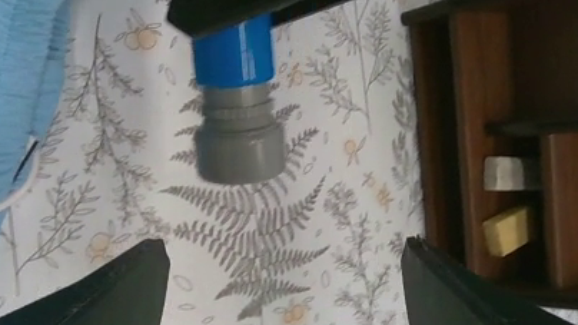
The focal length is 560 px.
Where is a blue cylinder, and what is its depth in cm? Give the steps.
Location: (232, 57)
Endpoints: (194, 59), (272, 48)
Size in the image = √((272 − 194)² + (59 − 48)²) = 79 px
Physical size ≈ 2.6 cm
Depth = focal length × physical size / size in the image = 560 × 2.6 / 79 = 18.4 cm
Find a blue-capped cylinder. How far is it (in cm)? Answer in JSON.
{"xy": [238, 136], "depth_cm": 18.5}
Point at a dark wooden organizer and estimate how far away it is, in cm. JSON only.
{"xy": [531, 70], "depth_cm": 34.3}
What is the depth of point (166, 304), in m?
0.297
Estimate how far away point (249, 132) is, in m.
0.186
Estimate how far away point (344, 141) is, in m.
0.351
